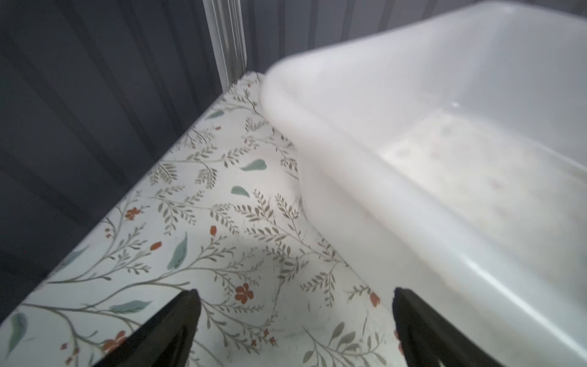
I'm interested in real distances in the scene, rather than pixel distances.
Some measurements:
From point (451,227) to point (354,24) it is 15 inches.
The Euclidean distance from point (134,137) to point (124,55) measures 4 inches.
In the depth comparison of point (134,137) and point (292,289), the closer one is point (292,289).
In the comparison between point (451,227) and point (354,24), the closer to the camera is point (451,227).
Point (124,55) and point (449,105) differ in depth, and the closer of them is point (124,55).
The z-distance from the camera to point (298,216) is 8 inches.
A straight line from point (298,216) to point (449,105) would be 12 inches long.
